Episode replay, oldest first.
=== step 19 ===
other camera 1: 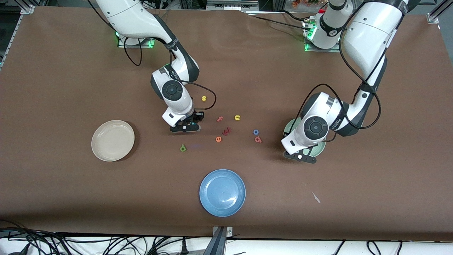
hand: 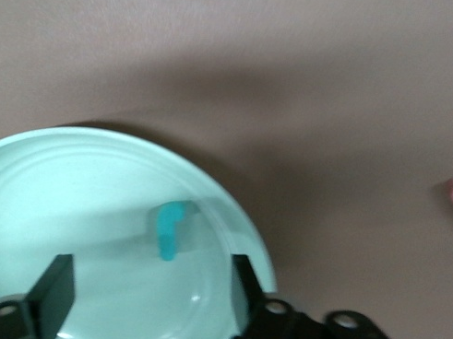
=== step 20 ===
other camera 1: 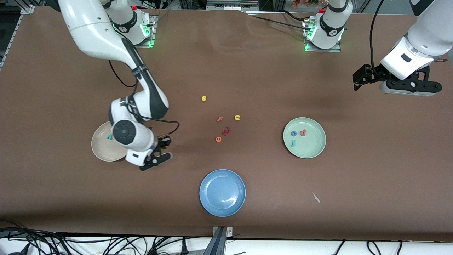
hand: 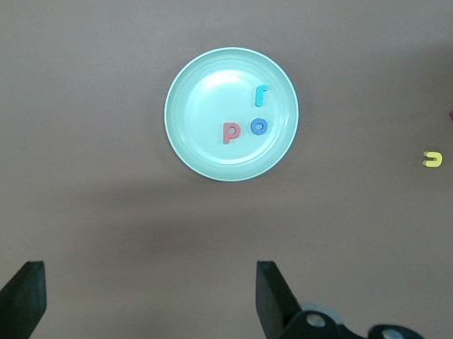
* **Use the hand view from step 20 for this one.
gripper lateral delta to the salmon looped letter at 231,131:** Right by 4 in
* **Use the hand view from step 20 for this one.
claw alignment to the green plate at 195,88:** Right by 2 in, up by 4 in
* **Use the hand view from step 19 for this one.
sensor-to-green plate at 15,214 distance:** 8 in
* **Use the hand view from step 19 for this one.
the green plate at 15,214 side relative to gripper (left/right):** Left
